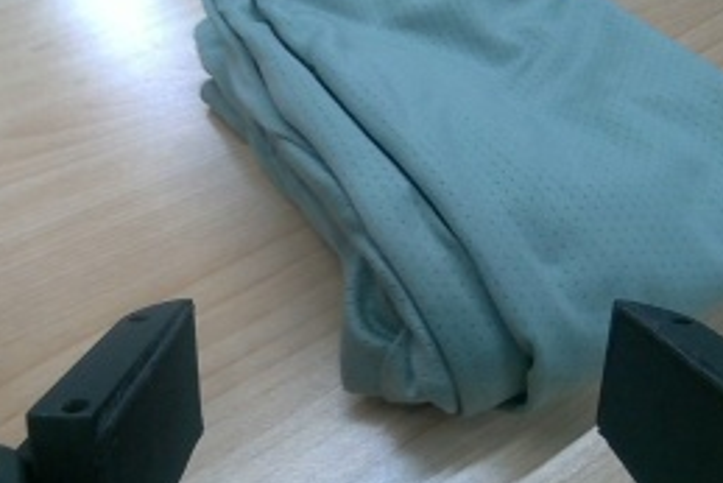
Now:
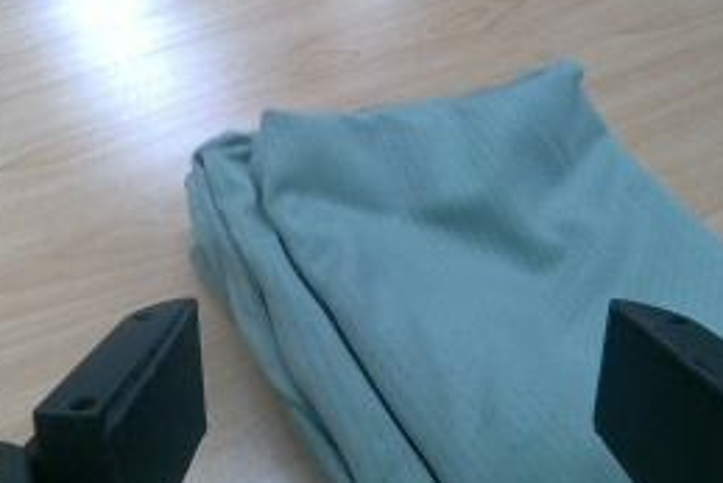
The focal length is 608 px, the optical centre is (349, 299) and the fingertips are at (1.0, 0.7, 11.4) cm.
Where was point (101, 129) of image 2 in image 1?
[120, 16]
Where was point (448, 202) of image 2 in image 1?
[416, 8]
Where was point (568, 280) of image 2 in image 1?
[524, 70]
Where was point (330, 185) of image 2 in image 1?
out of view
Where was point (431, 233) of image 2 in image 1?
[402, 35]
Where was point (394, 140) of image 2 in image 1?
out of view
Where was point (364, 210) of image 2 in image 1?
[344, 15]
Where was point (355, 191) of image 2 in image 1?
out of view
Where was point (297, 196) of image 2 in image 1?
out of view
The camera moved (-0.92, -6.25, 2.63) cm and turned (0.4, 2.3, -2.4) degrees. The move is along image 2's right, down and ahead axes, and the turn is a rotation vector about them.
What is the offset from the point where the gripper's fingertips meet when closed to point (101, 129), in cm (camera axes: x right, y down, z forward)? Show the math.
In image 1: (120, 16)
Lens distortion: small
With the camera's turn undone = (120, 16) rotated by (-0.4, -2.3, 2.4) degrees = (105, 7)
Parallax in y = 7 - 129 = -122 px
Pixels from centre = 7 - 299 = -292 px
Depth = (focal length · move down - pixels from centre · move ahead) / parallax = (608 · (-6.25) - (-292) · 2.63) / (-122) = (-3800 - (-767.96)) / (-122) = -3032.04 / (-122) = 24.9 cm
Right of the camera = (x - centre x) · depth / focal length = (101 - 349) · 24.9 / 608 = -10.2 cm
Down from the camera = (y - centre y) · depth / focal length = (129 - 299) · 24.9 / 608 = -7.0 cm
From the fingertips = (right, down, depth) - fingertips = (-10.2, -7.0, 24.9) - (1.0, 0.7, 11.4) = (-11.2, -7.7, 13.5) cm
If I closed now, would that point be between the fingertips? no
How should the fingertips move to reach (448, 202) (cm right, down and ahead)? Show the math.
In image 1: (416, 8)
Lens distortion: small
With the camera's turn undone = (416, 8) rotated by (-0.4, -2.3, 2.4) degrees = (403, 17)
Parallax in y = 17 - 202 = -185 px
Pixels from centre = 17 - 299 = -282 px
Depth = (focal length · move down - pixels from centre · move ahead) / parallax = (608 · (-6.25) - (-282) · 2.63) / (-185) = (-3800 - (-741.66)) / (-185) = -3058.34 / (-185) = 16.5 cm
Right of the camera = (x - centre x) · depth / focal length = (448 - 349) · 16.5 / 608 = 2.7 cm
Down from the camera = (y - centre y) · depth / focal length = (202 - 299) · 16.5 / 608 = -2.6 cm
From the fingertips = (right, down, depth) - fingertips = (2.7, -2.6, 16.5) - (1.0, 0.7, 11.4) = (1.7, -3.3, 5.1) cm
If I closed now, would that point be between the fingertips? no
